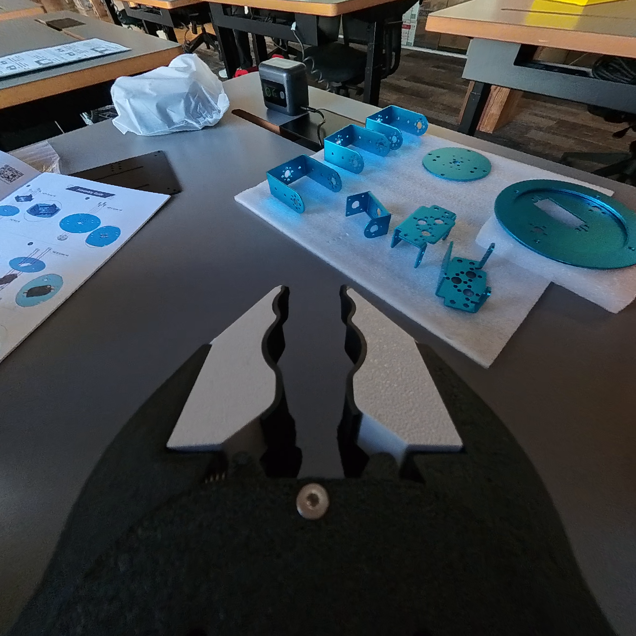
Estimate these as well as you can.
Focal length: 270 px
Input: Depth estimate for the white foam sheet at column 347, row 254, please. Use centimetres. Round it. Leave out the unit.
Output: 26
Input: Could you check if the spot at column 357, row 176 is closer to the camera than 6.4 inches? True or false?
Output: false
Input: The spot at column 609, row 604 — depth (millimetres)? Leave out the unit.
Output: 123
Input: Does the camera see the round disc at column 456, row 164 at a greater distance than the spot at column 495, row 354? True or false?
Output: true
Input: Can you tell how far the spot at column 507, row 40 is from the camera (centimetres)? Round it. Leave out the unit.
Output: 72
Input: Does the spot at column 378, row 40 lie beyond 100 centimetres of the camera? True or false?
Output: true
